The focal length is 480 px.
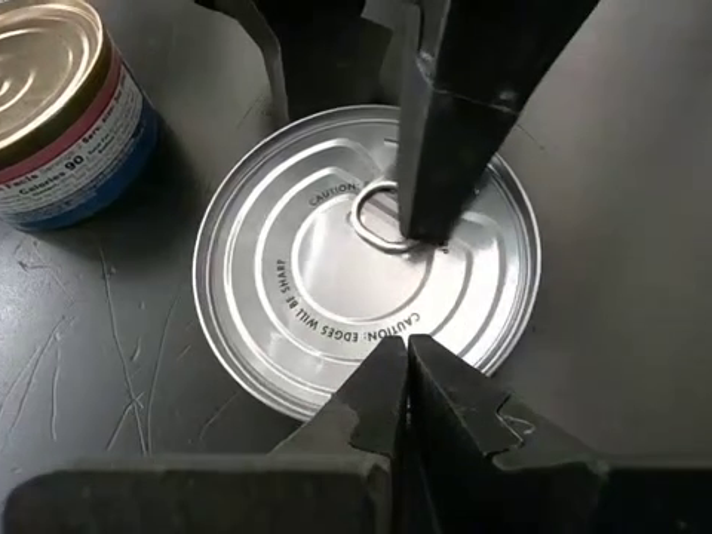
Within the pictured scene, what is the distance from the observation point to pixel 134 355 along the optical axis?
156mm

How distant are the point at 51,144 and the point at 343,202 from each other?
0.104 meters

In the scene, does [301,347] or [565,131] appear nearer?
[301,347]

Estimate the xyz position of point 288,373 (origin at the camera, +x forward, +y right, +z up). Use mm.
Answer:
(117, -16, -26)

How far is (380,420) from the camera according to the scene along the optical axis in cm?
6.5

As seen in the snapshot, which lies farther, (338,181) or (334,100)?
(334,100)

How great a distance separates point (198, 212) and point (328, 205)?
7.1 centimetres

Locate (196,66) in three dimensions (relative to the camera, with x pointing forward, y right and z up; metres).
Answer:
(0.216, -0.071, 0.090)

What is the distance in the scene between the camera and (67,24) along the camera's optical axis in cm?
17.5

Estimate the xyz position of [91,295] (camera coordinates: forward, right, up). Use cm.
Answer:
(16.9, -9.3, -1.0)

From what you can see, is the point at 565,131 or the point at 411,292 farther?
the point at 565,131

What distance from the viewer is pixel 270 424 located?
0.452 ft

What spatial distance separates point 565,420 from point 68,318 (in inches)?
6.37

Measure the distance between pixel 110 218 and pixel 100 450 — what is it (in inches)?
3.35

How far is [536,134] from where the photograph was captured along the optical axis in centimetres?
16.7

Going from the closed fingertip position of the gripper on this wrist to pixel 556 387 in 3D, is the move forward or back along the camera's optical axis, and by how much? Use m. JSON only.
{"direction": "forward", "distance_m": 0.019}

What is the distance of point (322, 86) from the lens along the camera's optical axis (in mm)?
155

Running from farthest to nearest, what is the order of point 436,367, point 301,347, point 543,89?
point 543,89
point 301,347
point 436,367

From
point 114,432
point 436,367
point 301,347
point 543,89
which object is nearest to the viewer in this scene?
point 436,367

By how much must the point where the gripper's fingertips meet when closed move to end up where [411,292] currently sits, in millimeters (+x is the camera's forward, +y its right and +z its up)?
(10, 2, 14)

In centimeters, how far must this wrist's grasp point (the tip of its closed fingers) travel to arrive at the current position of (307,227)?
4.4

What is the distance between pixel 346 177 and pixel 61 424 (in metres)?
0.117

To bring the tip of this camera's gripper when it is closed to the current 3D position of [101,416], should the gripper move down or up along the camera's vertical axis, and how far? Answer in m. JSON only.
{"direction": "down", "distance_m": 0.026}

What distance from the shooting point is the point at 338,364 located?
11.6 centimetres

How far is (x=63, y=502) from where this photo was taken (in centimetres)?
3.5

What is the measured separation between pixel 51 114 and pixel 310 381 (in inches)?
4.80

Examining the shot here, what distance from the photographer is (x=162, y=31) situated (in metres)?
0.232
